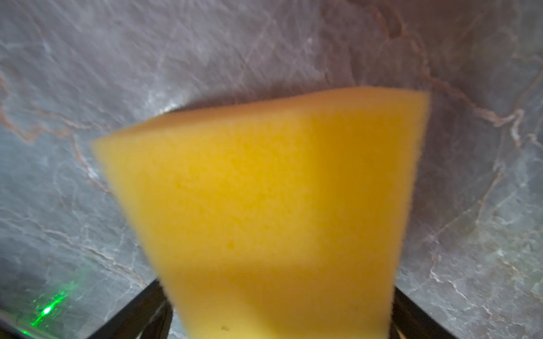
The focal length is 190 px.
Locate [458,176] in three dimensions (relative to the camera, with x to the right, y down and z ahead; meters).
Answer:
(0.077, 0.003, 0.078)

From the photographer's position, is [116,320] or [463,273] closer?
[116,320]

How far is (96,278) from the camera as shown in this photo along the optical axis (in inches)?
3.81

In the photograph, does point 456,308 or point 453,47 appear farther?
point 456,308

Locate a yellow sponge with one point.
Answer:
[265,190]

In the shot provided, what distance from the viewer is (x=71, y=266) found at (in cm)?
9.3

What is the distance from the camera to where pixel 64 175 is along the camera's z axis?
0.246 feet

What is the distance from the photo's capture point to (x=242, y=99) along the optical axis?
6.6 centimetres

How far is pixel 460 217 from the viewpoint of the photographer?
0.086m

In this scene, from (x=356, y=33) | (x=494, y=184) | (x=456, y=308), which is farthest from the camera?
(x=456, y=308)

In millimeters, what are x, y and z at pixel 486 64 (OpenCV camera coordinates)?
(72, -32, 63)

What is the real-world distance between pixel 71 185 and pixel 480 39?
154 millimetres

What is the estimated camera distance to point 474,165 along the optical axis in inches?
3.02

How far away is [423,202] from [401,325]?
4.6 cm

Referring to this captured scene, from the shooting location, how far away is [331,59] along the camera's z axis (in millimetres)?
62

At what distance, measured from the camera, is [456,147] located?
0.074 metres

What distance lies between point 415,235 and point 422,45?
75 millimetres
